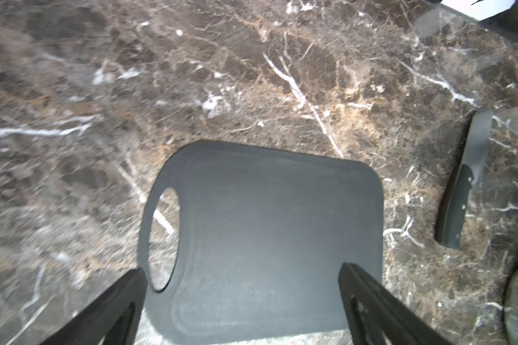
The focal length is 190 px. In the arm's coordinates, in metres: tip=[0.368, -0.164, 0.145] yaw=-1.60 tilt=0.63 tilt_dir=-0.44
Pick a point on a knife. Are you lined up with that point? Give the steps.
Knife: pixel (453, 206)
Spot straight below the gripper: (207, 228)
Gap right in the image ≈ 0.372 m
Gap up in the image ≈ 0.015 m
Image right, in the arm's axes = (cos(yaw), sin(yaw)) = (cos(-1.60), sin(-1.60)) = (-0.029, -1.000)
Image up, in the arm's axes = (-sin(yaw), cos(yaw)) = (1.000, -0.029)
Move = gap right · image right + gap up · image up = 0.372 · (-0.029, -1.000) + 0.015 · (1.000, -0.029) = (0.004, -0.372) m
Goal = tip + move = (0.368, -0.164) + (0.004, -0.372) = (0.372, -0.536) m
Length of the move = √(0.004² + (-0.372)²) = 0.372 m
Lined up (within 0.02 m)? 0.372 ≥ 0.02, so no
